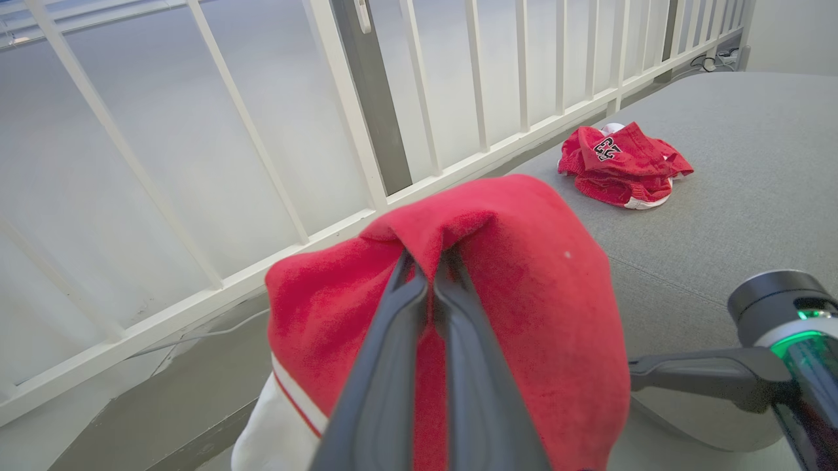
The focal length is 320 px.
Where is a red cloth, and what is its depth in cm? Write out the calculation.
Location: (624, 164)
Opposite edges: (580, 127), (660, 199)
Span in the image = √((660 - 580)² + (199 - 127)²) = 108 px
True span ≈ 16.7 cm
Distance from the camera = focal length × true span / span in the image = 320 × 16.7 / 108 = 49.5 cm
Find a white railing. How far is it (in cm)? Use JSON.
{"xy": [231, 288], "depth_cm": 66.7}
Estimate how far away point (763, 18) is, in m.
1.522
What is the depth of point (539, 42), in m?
1.065
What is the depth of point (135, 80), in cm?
65.2
